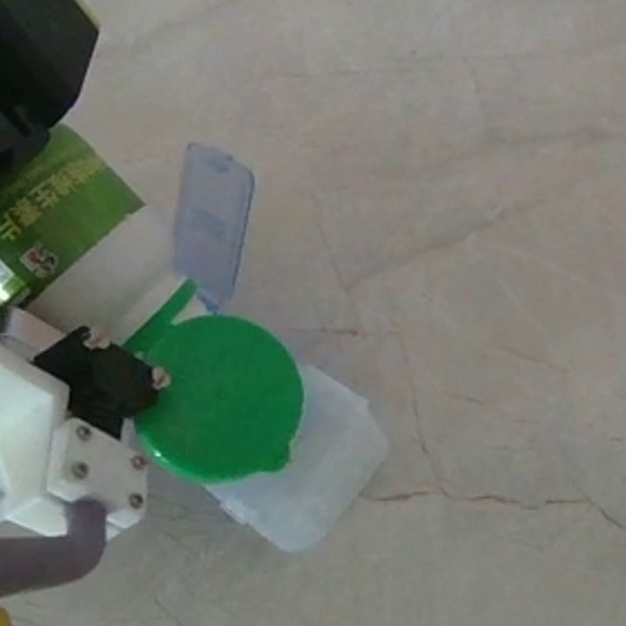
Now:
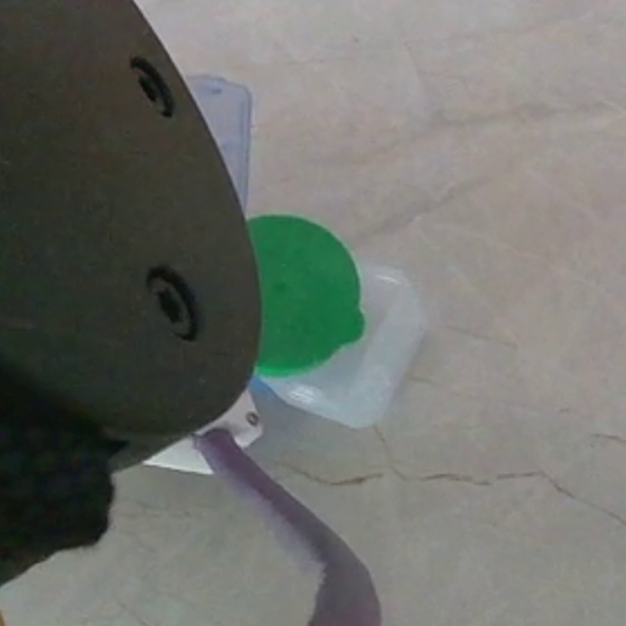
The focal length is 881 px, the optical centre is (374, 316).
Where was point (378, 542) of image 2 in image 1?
[423, 560]
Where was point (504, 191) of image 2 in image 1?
[559, 213]
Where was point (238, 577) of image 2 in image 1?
[279, 587]
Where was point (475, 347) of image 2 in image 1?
[525, 369]
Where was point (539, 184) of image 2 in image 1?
[596, 208]
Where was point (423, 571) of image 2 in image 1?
[467, 592]
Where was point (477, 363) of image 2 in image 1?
[527, 385]
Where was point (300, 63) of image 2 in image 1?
[356, 73]
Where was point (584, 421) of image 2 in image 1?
out of view
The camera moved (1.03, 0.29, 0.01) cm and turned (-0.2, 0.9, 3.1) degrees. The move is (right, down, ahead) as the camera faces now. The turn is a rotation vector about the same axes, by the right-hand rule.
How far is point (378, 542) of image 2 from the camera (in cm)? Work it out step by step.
Match in image 1: (423, 560)
Lens distortion: small
Without the rotation = (423, 560) rotated by (0.2, -0.9, -3.1) degrees = (422, 554)
Disparity in x = 422 − 378 = 44 px
Pixels from centre = 422 − 374 = 48 px
Depth = (focal length × move right − pixels from centre × move ahead) / disparity = (881 × 1.03 − 48 × 0.01) / 44 = (907.43 − 0.48) / 44 = 906.95 / 44 = 20.6 cm
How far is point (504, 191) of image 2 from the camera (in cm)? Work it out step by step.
Match in image 1: (559, 213)
Lens distortion: small
Without the rotation = (559, 213) rotated by (0.2, -0.9, -3.1) degrees = (539, 201)
Disparity in x = 539 − 504 = 35 px
Pixels from centre = 539 − 374 = 165 px
Depth = (focal length × move right − pixels from centre × move ahead) / disparity = (881 × 1.03 − 165 × 0.01) / 35 = (907.43 − 1.65) / 35 = 905.78 / 35 = 25.9 cm
